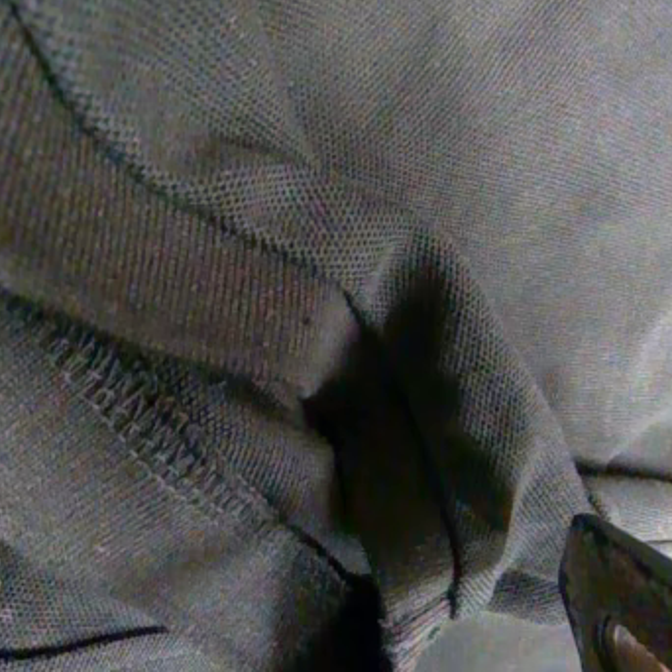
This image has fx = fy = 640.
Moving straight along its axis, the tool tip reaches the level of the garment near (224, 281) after 18 millimetres.
